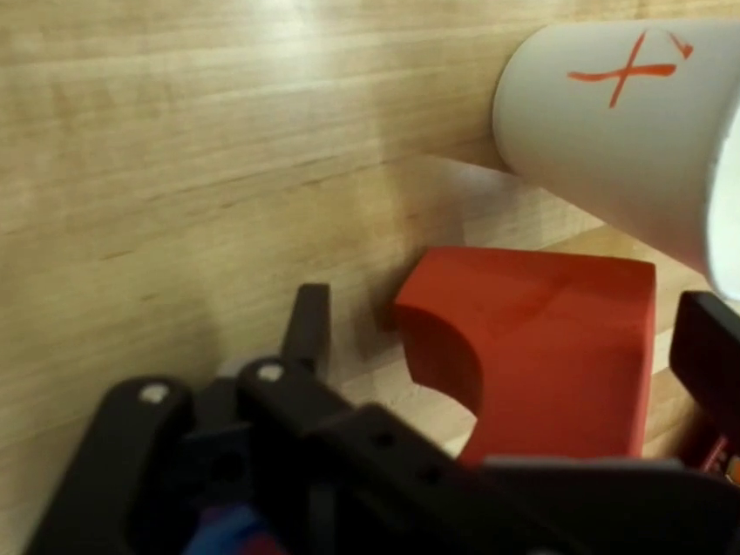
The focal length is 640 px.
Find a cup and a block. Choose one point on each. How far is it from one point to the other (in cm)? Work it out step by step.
Cup: pixel (631, 120), depth ~ 16.9 cm
Block: pixel (562, 347), depth ~ 16.8 cm
Difference in the image plane ~ 6.3 cm
Depth difference = 16.9 - 16.8 = 0.1 cm
Total distance = sqrt(difference in the image plane**2 + depth difference**2) = sqrt(6.3**2 + 0.1**2) = 6.3 cm
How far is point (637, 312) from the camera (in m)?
0.174
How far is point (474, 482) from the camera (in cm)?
8.2
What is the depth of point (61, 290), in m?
0.165
